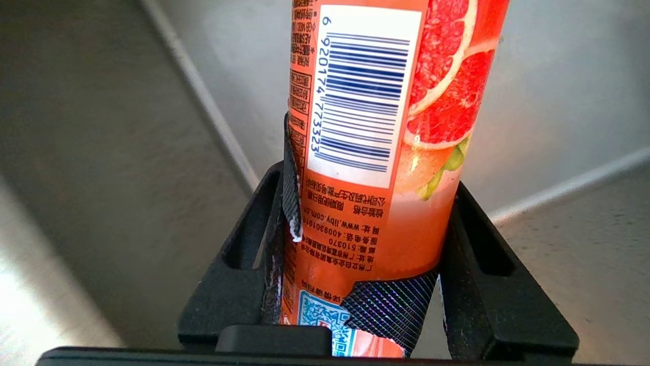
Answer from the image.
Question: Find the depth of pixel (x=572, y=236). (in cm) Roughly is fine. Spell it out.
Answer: Twenty-seven centimetres

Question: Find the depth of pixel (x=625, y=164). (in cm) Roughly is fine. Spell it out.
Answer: Twenty-nine centimetres

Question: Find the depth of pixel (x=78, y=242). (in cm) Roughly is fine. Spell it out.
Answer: Sixteen centimetres

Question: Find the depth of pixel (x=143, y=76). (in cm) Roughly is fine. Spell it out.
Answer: Twenty-six centimetres

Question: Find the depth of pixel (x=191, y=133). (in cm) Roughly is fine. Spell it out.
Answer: Twenty-nine centimetres

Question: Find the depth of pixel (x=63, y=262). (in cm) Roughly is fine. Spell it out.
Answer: Fifteen centimetres

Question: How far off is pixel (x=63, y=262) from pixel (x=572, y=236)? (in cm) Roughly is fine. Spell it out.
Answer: Thirty-five centimetres

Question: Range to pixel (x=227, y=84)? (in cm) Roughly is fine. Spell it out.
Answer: Thirty-one centimetres

